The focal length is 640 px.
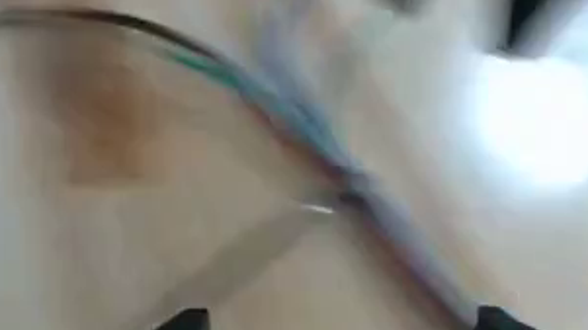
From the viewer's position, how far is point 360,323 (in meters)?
0.19

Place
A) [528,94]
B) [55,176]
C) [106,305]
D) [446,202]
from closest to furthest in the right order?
[106,305]
[55,176]
[446,202]
[528,94]

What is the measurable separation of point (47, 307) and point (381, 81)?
0.16m

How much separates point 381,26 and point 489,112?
0.06m

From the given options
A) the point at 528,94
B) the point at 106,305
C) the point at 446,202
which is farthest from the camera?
the point at 528,94

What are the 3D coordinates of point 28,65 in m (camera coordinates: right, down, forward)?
(-0.094, -0.035, 0.229)

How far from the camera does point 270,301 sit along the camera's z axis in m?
0.19

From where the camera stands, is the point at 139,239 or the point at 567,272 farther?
the point at 567,272

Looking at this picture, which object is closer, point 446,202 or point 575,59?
point 446,202

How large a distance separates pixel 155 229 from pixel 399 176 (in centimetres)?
9.0

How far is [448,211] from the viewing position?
226 millimetres

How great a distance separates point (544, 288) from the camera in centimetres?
21.3

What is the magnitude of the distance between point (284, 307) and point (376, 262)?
0.118ft

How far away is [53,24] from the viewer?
24.5 centimetres

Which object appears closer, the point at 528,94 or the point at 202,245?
the point at 202,245

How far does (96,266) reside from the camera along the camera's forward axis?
0.602ft

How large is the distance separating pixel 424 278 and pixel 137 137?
0.351ft

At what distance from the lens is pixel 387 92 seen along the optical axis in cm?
26.0

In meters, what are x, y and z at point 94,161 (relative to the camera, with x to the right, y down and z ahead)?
(-0.065, -0.001, 0.208)

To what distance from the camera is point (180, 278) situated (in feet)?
0.61

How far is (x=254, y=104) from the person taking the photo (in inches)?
9.44

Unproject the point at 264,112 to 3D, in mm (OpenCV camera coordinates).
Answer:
(-11, -19, 239)

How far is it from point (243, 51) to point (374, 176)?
0.07m
